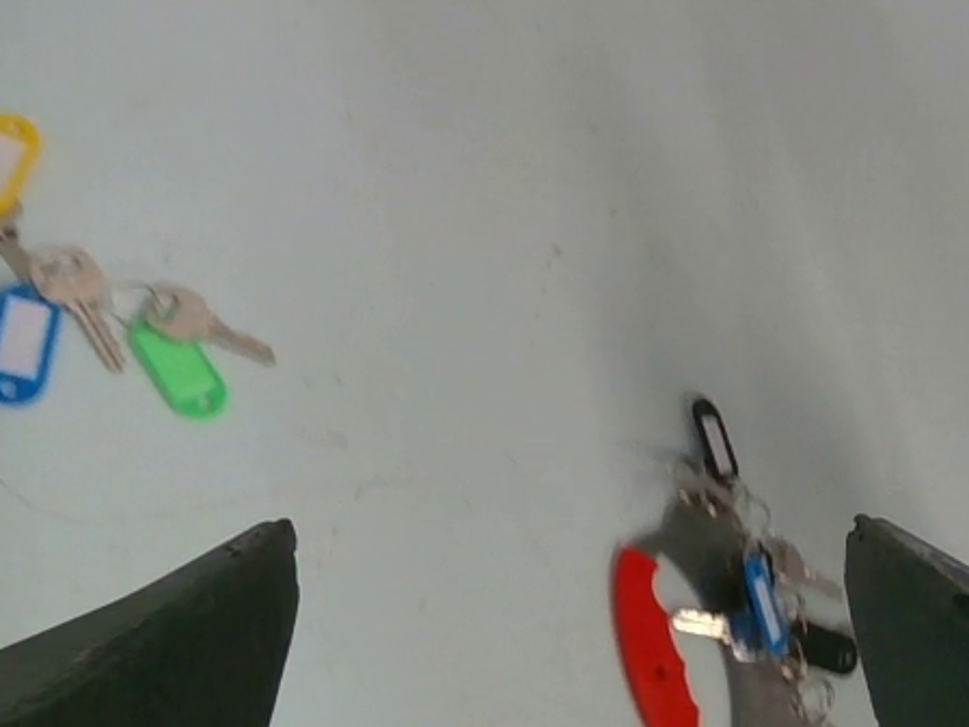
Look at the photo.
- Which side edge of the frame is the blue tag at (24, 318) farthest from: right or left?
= right
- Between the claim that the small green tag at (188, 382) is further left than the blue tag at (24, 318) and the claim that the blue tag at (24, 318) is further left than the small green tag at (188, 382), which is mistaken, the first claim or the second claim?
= the first claim
